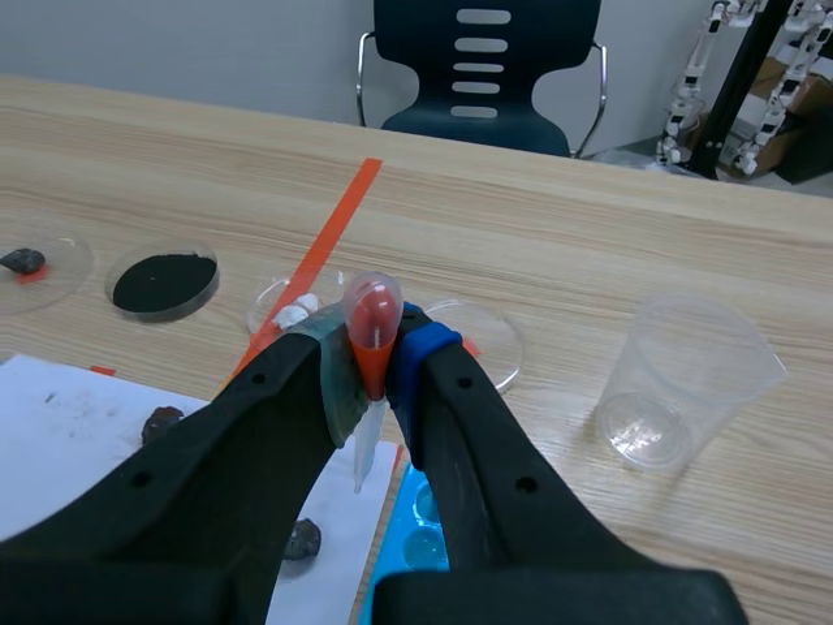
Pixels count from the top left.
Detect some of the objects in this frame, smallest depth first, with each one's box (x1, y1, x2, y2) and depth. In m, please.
- blue plastic tray: [359, 462, 448, 625], 0.227 m
- black rock: [282, 520, 321, 560], 0.278 m
- clear plastic cup: [595, 294, 786, 470], 0.292 m
- black rock: [142, 406, 184, 445], 0.322 m
- white paper sheet: [0, 355, 396, 625], 0.334 m
- white cotton piece: [273, 305, 310, 331], 0.385 m
- clear petri dish: [424, 299, 523, 393], 0.388 m
- white cotton piece: [293, 293, 320, 314], 0.398 m
- black rock: [0, 247, 46, 275], 0.421 m
- clear petri dish: [105, 240, 220, 323], 0.423 m
- black powder: [112, 254, 217, 318], 0.423 m
- clear petri dish: [246, 270, 349, 335], 0.426 m
- red tape strip: [221, 159, 383, 388], 0.440 m
- clear petri dish: [0, 211, 94, 315], 0.440 m
- dark blue chair: [357, 0, 607, 158], 1.101 m
- cardboard box: [750, 57, 833, 117], 1.552 m
- cardboard box: [687, 95, 803, 178], 1.640 m

